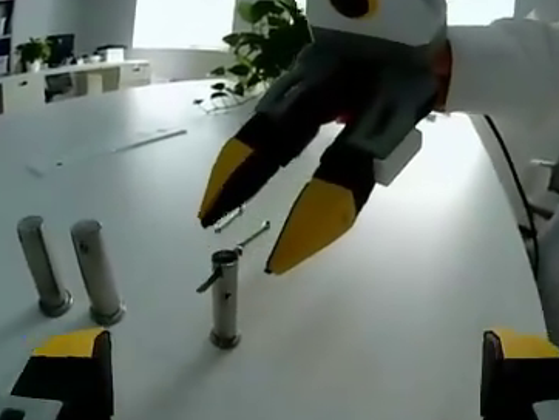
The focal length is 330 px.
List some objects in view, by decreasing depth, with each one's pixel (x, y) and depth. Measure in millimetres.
1. green potted plant: [33, 53]; 2188 mm
2. metal cylinder: [107, 308]; 171 mm
3. metal cylinder: [54, 300]; 165 mm
4. metal cylinder: [226, 263]; 152 mm

